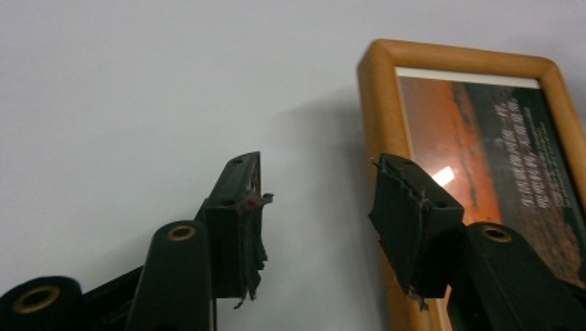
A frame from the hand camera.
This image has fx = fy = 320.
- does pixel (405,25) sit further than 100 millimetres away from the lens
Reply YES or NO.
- YES
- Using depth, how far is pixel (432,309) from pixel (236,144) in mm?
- 130 millimetres
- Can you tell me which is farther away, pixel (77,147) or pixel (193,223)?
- Pixel (77,147)
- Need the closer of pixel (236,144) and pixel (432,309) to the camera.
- Pixel (432,309)
